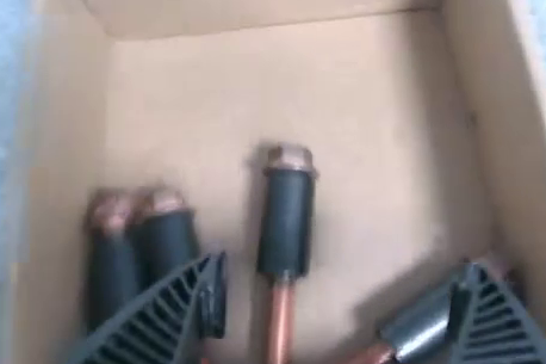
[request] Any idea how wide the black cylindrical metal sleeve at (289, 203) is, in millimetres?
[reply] About 17 millimetres
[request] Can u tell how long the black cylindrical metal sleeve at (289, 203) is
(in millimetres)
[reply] About 38 millimetres
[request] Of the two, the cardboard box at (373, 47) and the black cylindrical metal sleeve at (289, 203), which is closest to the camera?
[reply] The black cylindrical metal sleeve
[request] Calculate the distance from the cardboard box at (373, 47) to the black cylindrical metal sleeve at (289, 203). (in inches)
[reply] About 3.2 inches
